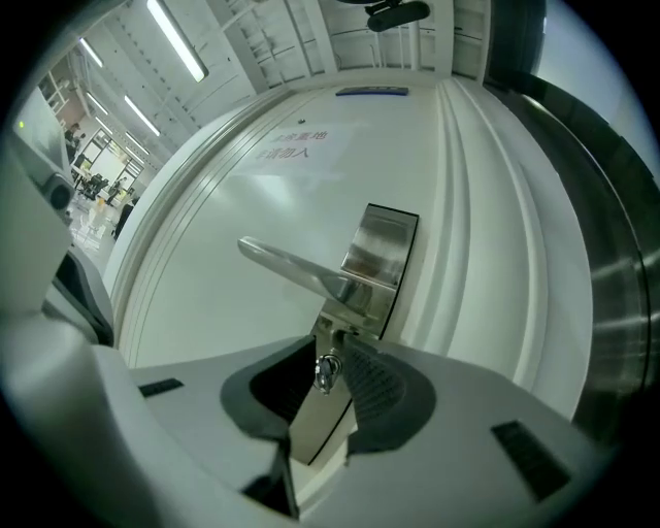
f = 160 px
Operator: What's the distance to the lever handle at (x=294, y=270) from the camera position (millimetres)? Roughly is fine. Leave out the unit.
Robot: 124
Operator: How much deeper does the door at (x=227, y=196) sit in the image than the point at (x=356, y=153) (millimetres)? Roughly is fine. Leave out the unit.
Robot: 49
Operator: From the camera's viewpoint, is the point at (x=369, y=173) closer in than the lock plate at (x=377, y=266)?
Robot: No.
Operator: Where along the depth axis is the point at (x=345, y=256), counting from the camera (millimetres)? Roughly is fine. Leave out the unit.
Robot: 182
Operator: Range to the point at (x=454, y=333) (millimetres)? Roughly is fine. Leave out the unit.
Robot: 101
Operator: Give me the direct distance from the lever handle at (x=294, y=270) to the lock plate at (x=377, y=266). (Unit: millimetres) Roughly is fine. Leave out the unit.
Robot: 92
Operator: The point at (x=215, y=221) is how far from the camera (millimetres)? Roughly is fine. Leave out the unit.
Robot: 288
